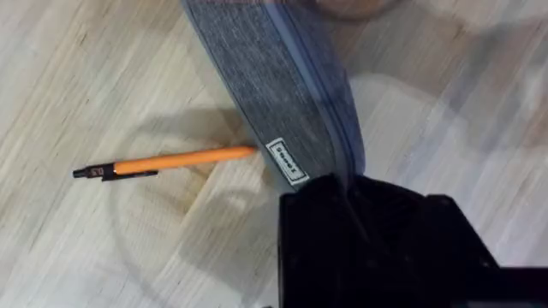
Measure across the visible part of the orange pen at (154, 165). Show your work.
Real size: about 14.5 cm
Endpoints: (74, 176), (252, 153)
Size in the image = sqrt((252 - 74)^2 + (176 - 153)^2) = 179 px
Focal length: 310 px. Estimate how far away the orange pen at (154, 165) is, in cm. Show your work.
Distance = focal length * real size / size in the image = 310 * 14.5 / 179 = 25.1 cm
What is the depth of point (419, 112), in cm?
28.0
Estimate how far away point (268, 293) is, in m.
0.271
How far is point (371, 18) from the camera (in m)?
0.275
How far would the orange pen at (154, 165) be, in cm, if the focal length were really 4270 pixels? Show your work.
Distance = focal length * real size / size in the image = 4270 * 14.5 / 179 = 345.9 cm
